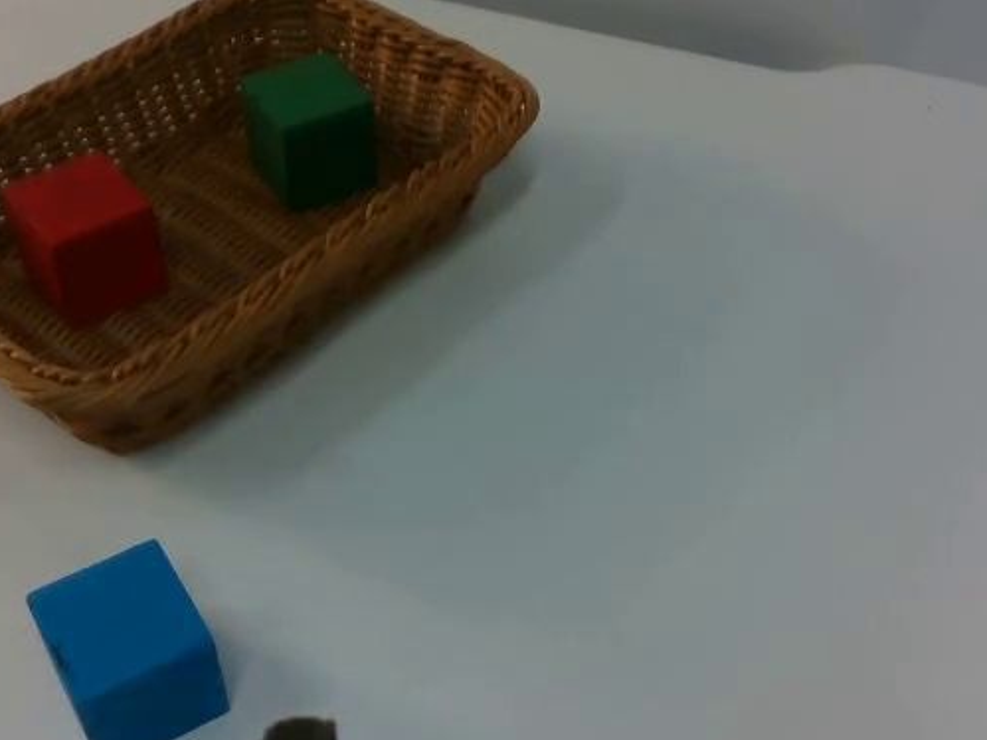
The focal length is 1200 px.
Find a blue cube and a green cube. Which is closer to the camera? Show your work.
Blue cube: at (123, 630), depth ≈ 40.3 cm
Green cube: at (307, 109), depth ≈ 57.2 cm
Compare the depths: 40.3 < 57.2
Closer to the camera: blue cube
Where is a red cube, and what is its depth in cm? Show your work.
Location: (84, 224)
Edges: (62, 165), (116, 312)
Span in the image = √((116 − 62)² + (312 − 165)²) = 157 px
Actual span ≈ 6.8 cm
Depth = focal length × actual span / span in the image = 1200 × 6.8 / 157 = 52.0 cm
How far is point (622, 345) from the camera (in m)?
0.55
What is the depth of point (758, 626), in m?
0.46
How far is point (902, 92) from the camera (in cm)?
68.1
